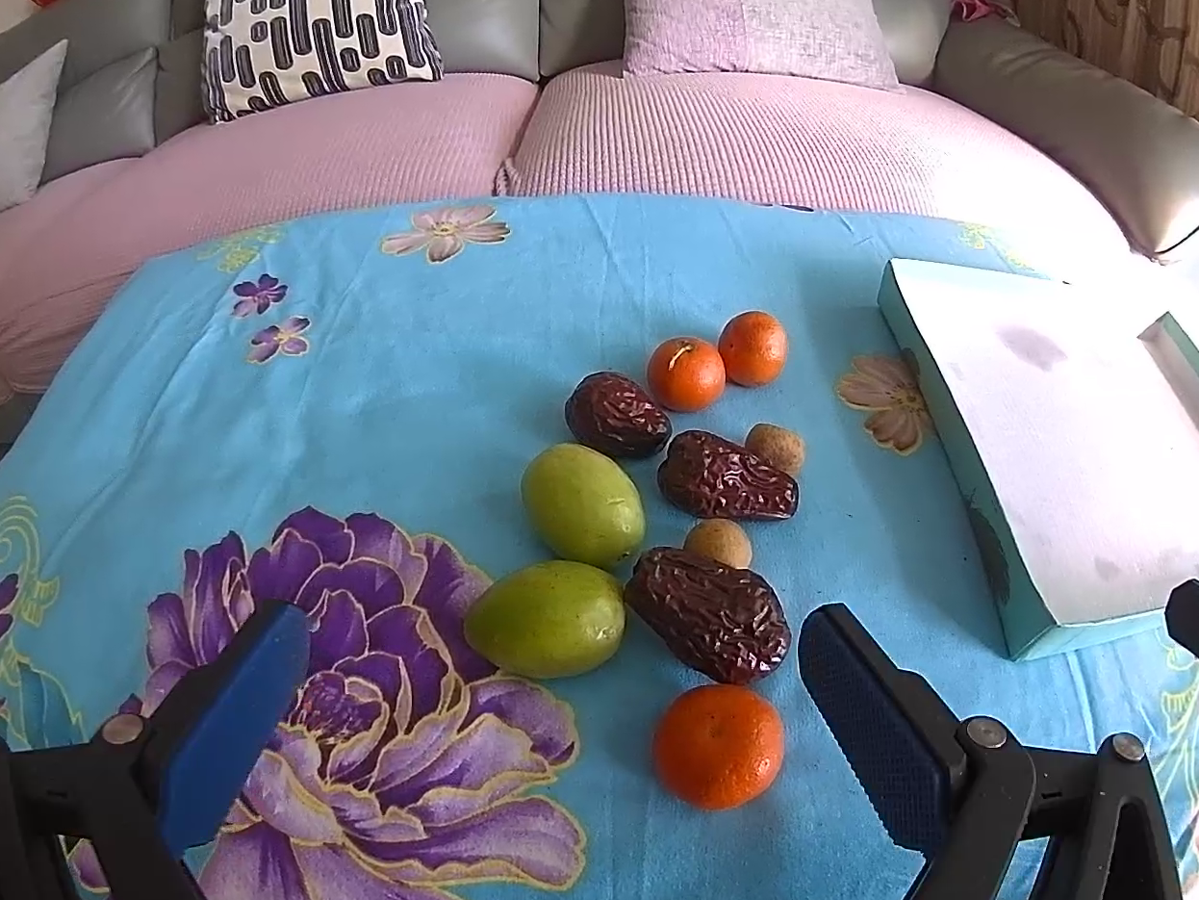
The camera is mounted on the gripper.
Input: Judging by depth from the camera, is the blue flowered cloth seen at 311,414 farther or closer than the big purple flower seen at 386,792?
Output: farther
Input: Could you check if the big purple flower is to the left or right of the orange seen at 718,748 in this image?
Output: left
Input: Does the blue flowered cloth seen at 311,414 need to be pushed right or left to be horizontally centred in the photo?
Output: right
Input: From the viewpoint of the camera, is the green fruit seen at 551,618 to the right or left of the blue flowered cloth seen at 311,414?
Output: right
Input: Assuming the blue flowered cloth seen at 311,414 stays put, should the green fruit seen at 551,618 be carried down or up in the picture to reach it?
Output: up
